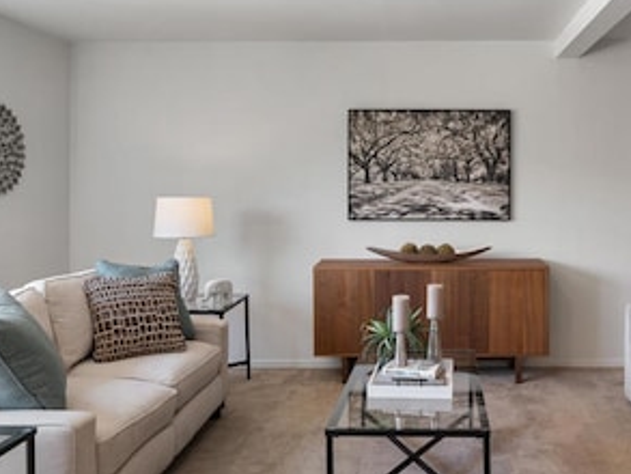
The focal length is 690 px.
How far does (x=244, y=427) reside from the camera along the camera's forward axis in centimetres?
387

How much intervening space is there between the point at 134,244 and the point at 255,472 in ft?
8.56

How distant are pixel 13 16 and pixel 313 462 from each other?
3.36 metres

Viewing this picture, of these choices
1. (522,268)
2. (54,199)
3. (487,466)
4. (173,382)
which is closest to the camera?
(487,466)

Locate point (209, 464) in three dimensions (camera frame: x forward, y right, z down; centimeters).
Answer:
(337, -47, 106)

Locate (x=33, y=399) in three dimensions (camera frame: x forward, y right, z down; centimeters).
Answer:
(255, -94, 55)

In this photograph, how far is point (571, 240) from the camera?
4800mm

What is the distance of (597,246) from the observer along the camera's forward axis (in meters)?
4.77

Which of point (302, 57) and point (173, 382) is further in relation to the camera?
point (302, 57)

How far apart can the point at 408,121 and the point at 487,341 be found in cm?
167

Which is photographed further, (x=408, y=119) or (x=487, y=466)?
(x=408, y=119)

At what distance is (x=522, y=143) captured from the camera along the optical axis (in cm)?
484

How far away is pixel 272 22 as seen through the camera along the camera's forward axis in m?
4.56

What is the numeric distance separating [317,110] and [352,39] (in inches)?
22.5

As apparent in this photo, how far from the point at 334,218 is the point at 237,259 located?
0.78m

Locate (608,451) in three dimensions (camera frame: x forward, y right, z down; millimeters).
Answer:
(3219, 1444, 1056)

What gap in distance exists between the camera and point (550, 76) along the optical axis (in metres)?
4.79

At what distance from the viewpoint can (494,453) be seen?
10.7 ft

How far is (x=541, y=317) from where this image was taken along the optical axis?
176 inches

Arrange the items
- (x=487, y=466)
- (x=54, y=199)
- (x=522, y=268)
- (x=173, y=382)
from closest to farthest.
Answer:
(x=487, y=466)
(x=173, y=382)
(x=522, y=268)
(x=54, y=199)

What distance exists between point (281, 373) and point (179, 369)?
5.72ft

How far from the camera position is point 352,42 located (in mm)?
5010

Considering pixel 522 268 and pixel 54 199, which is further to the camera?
pixel 54 199
